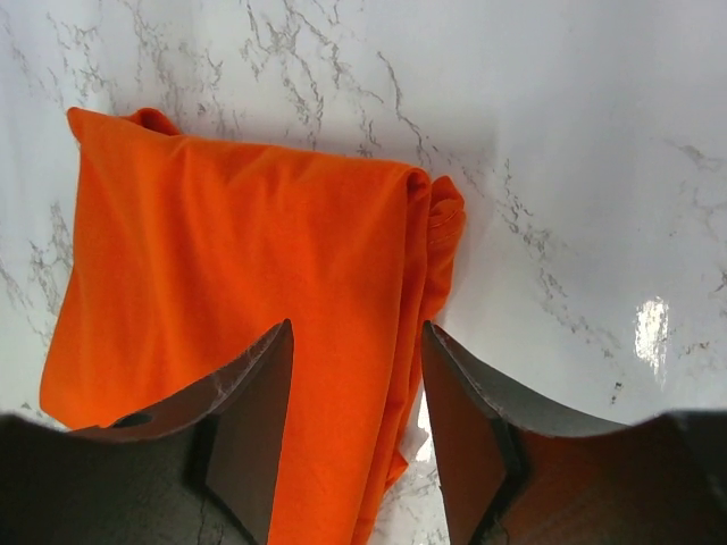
1. Depth of the spot at [218, 185] from the viewer?
19.4cm
2. Which is the closer of the two, the spot at [699, 291] or the spot at [91, 410]?
The spot at [699, 291]
3. How far from the camera would you say the spot at [678, 303] is?
15.2cm
4. Depth of the spot at [457, 426] from the viewer?
9.7cm
5. Looking at this photo, is the spot at [285, 341] or the spot at [600, 239] farther from where the picture was taken?
The spot at [600, 239]
6. How far would I have to move to get from the spot at [678, 303] to the spot at [600, 239] in a straight line?
3.4cm
